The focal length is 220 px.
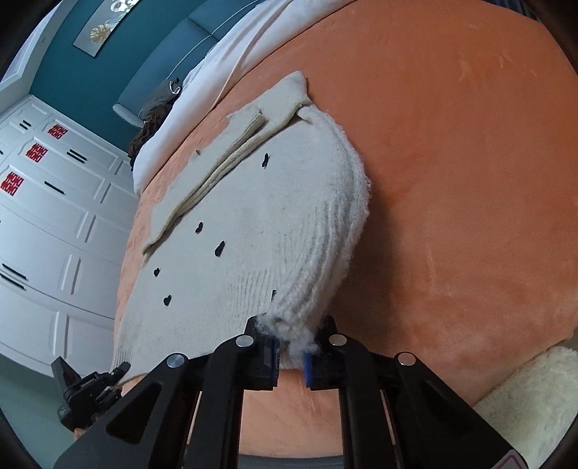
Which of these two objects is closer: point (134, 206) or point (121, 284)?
point (121, 284)

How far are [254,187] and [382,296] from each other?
8.14 inches

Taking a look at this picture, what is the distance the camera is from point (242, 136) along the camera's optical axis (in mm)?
341

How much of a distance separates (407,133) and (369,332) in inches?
7.66

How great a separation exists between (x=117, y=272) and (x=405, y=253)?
1596 millimetres

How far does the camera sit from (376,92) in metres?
0.24

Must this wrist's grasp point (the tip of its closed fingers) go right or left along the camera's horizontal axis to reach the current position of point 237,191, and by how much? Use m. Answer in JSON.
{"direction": "left", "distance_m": 0.076}

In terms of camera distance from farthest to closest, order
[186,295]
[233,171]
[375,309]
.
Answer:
[233,171] > [186,295] > [375,309]

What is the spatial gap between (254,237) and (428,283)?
17.2 centimetres

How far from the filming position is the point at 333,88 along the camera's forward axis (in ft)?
0.99

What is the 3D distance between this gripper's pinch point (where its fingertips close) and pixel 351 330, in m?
0.06

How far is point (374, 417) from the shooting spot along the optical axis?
0.04 m

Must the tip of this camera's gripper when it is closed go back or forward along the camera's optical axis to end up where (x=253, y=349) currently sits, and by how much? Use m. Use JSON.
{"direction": "back", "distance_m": 0.047}

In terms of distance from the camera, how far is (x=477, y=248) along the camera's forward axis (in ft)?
0.39

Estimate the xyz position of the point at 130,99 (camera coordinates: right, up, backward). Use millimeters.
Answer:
(-1288, 1149, -1160)

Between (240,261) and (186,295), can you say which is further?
(186,295)

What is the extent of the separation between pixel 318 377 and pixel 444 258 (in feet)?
0.41

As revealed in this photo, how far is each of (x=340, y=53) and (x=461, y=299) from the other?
51.7cm

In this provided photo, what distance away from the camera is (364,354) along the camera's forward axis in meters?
0.07

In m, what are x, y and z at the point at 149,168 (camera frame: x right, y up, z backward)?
(-0.691, 0.359, -0.891)

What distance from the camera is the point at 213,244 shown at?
28.9cm

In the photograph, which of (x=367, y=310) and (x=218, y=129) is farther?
(x=218, y=129)

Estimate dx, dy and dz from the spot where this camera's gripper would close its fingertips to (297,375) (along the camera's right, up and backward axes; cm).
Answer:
(0.5, -7.9, -3.9)

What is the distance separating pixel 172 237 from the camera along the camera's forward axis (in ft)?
1.30

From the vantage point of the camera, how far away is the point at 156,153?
849mm

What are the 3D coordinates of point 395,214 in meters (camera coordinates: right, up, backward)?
(0.088, 0.023, -0.172)

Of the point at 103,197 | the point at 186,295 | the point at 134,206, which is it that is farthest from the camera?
the point at 134,206
